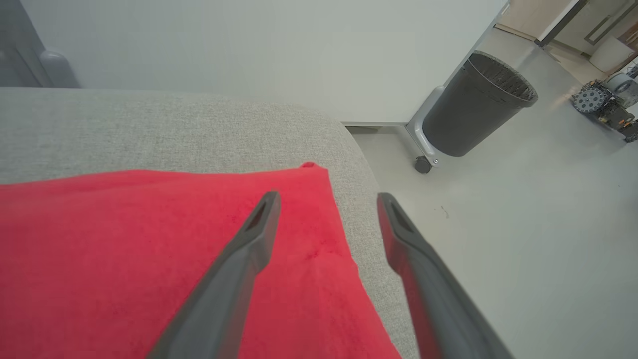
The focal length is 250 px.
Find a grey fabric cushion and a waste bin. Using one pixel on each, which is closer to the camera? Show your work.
Grey fabric cushion: pixel (150, 129), depth ≈ 22.1 cm
Waste bin: pixel (473, 109), depth ≈ 81.5 cm
Depths: 22.1 < 81.5
Closer to the camera: grey fabric cushion
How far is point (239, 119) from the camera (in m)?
0.272
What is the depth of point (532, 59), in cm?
224.4
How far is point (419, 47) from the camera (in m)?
0.629
